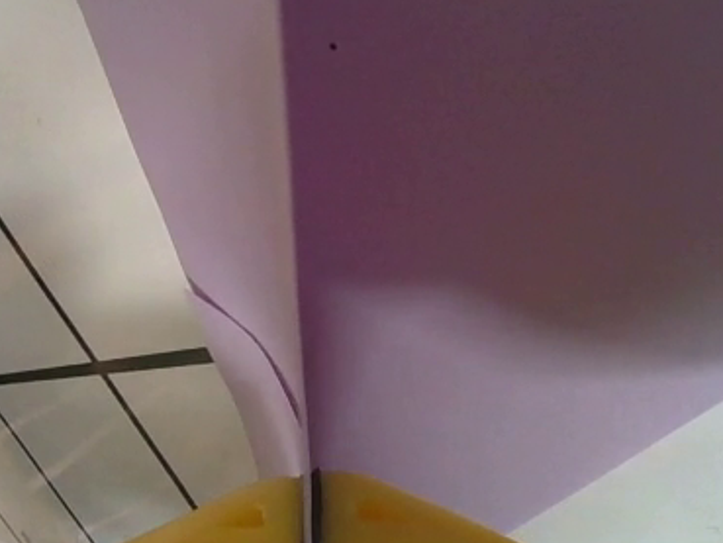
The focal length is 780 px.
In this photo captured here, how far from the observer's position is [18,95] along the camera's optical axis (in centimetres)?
14.6

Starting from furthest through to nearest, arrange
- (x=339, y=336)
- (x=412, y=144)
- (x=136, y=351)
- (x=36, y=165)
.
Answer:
(x=136, y=351), (x=36, y=165), (x=339, y=336), (x=412, y=144)

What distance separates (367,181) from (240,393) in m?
0.071

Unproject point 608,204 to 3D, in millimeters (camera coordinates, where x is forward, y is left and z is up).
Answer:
(88, -27, 7)

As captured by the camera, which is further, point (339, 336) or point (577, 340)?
point (339, 336)

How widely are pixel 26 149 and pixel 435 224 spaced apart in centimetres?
9.8

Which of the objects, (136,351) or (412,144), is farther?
(136,351)

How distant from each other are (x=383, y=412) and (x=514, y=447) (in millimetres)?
23

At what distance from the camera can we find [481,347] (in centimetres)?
11.1

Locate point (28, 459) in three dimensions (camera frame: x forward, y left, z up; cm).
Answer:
(28.0, 12.3, -7.0)

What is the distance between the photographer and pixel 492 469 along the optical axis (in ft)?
0.411

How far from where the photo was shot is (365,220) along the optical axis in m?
0.110

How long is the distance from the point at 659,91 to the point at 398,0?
3.0cm

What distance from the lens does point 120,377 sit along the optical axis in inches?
7.52

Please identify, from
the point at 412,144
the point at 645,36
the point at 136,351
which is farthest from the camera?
the point at 136,351

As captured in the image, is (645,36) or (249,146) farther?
(249,146)

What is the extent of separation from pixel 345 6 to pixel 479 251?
35 millimetres

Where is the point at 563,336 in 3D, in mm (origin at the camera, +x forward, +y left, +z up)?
(102, -26, -8)

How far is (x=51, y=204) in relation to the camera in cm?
16.3

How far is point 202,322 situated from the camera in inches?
6.01

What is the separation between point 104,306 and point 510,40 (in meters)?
0.123

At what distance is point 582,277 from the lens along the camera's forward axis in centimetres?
9.5

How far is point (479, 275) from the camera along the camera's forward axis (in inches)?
4.09
